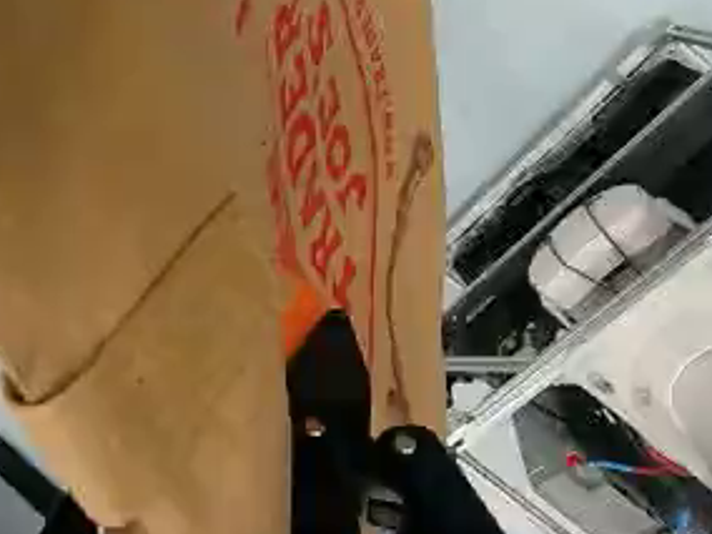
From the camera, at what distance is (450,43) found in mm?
1051

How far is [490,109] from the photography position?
1.11m

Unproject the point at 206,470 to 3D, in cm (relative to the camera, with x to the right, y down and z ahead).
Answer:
(-2.8, 3.7, 11.4)

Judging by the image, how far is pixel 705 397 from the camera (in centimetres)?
58.3

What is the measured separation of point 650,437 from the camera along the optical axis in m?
0.65

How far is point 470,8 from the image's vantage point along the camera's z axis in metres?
1.03

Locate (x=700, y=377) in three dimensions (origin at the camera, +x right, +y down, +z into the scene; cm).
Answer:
(30.2, 9.4, 59.7)

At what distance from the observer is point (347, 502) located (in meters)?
0.12

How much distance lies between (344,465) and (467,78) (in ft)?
3.45

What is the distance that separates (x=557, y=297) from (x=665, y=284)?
140mm

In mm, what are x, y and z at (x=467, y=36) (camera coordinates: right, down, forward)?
(195, -407, 1053)

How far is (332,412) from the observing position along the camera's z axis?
0.14 m

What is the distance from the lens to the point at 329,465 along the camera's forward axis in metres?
0.13

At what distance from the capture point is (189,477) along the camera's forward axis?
112mm
